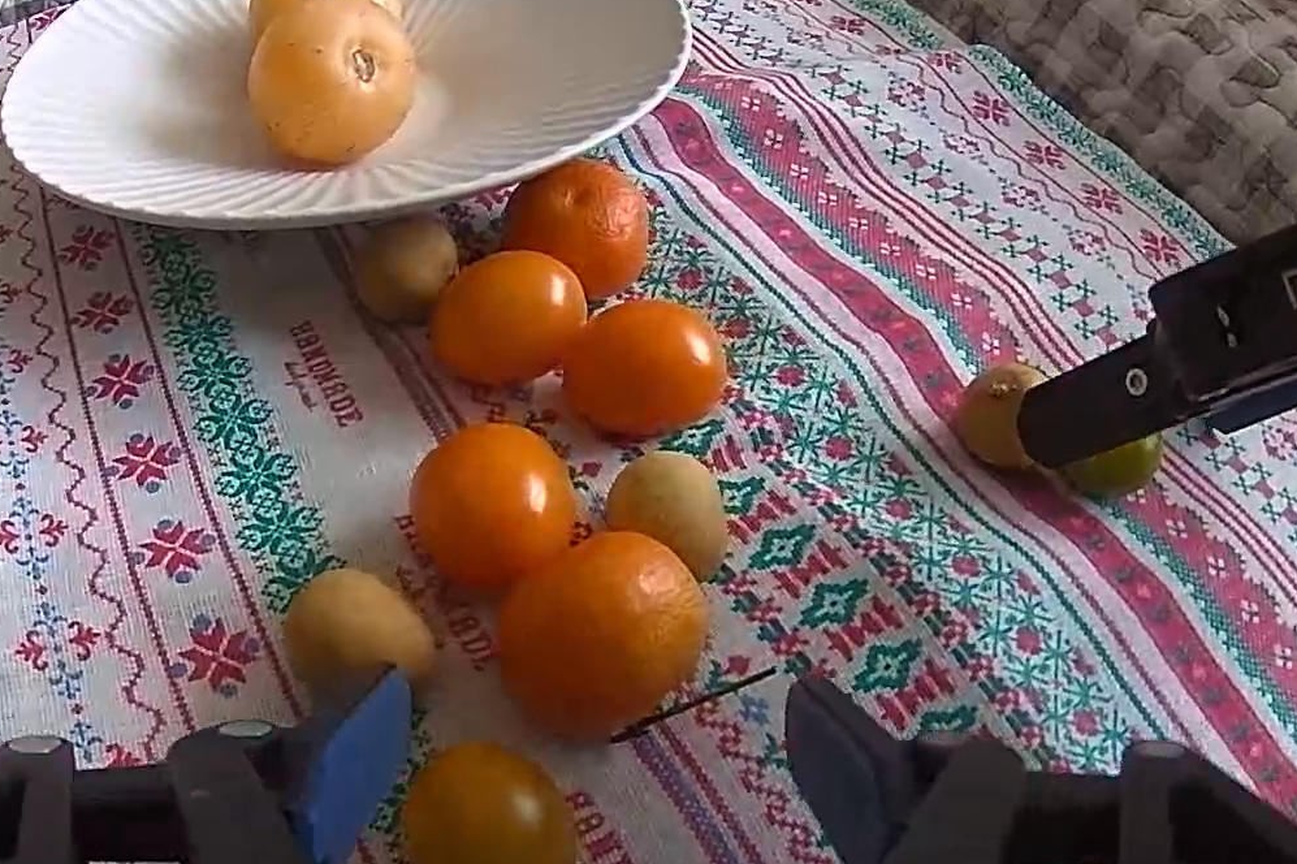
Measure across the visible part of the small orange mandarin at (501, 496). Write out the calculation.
True size ≈ 3.2 cm
Endpoints: (420, 542), (562, 463)
Size in pixels = sqrt((562 - 420)^2 + (542 - 463)^2) = 162 px
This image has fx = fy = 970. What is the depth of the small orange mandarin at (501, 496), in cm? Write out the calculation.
Depth = focal length * true size / size in pixels = 970 * 3.2 / 162 = 19.2 cm
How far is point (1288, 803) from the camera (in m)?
0.169
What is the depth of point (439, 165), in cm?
25.0
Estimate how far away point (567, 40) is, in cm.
29.6
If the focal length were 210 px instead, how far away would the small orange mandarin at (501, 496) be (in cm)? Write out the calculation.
Depth = focal length * true size / size in pixels = 210 * 3.2 / 162 = 4.1 cm
